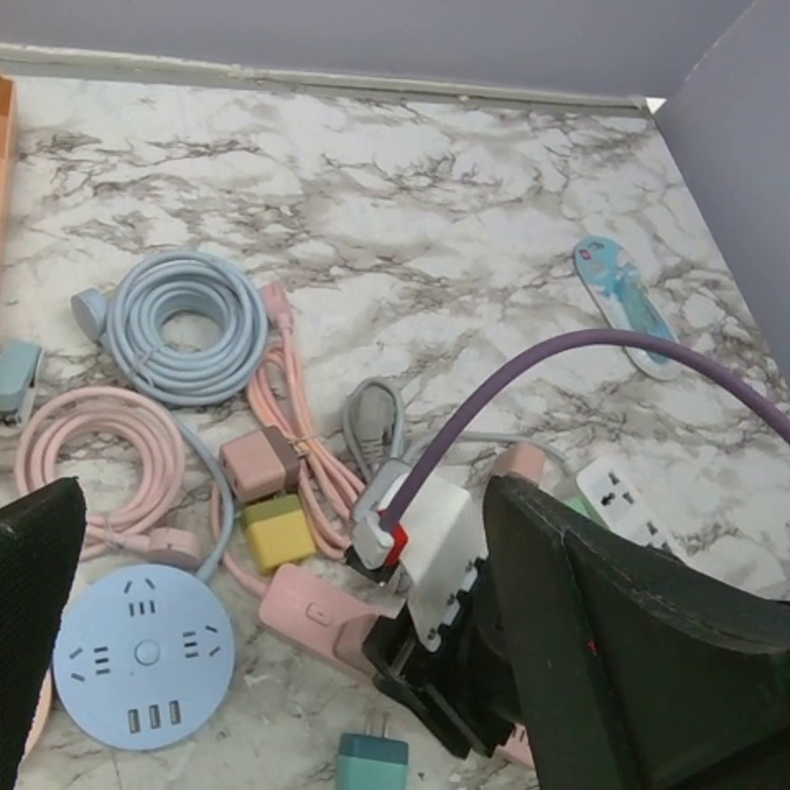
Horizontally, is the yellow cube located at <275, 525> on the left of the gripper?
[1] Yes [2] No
[1] Yes

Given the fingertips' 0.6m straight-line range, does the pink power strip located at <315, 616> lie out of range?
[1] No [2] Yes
[1] No

